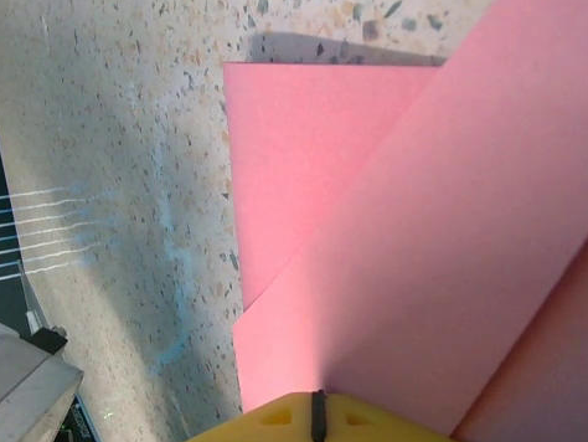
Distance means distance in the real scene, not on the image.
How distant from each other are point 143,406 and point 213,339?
0.387 feet

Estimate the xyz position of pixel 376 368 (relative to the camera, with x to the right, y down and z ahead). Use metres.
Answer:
(0.014, 0.025, 0.082)

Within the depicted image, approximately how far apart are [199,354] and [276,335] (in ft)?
0.182

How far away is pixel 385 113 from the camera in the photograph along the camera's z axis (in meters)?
0.071

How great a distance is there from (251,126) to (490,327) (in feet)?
0.200

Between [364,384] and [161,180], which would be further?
[161,180]

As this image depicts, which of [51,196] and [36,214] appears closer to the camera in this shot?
[51,196]

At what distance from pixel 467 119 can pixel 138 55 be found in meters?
0.117

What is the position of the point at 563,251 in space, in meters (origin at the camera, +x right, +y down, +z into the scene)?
(0.029, 0.003, 0.051)

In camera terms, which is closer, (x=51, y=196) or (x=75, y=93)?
(x=75, y=93)

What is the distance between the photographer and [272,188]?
0.100 m

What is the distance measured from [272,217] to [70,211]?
22.0 cm

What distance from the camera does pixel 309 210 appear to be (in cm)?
9.2

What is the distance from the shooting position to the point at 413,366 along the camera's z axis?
0.075m

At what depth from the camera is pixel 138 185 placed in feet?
0.562

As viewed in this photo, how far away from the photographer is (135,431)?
259 mm

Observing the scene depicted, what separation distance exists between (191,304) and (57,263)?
25.9 centimetres

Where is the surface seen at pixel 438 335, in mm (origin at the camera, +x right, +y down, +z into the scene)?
(21, 17, 70)

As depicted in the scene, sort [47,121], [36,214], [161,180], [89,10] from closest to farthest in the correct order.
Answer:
1. [161,180]
2. [89,10]
3. [47,121]
4. [36,214]

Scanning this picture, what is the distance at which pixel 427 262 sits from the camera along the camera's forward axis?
0.227ft

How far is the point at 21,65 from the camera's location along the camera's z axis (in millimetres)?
321

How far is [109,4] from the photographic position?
15.9 centimetres

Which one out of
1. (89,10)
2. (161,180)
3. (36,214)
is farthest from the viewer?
(36,214)
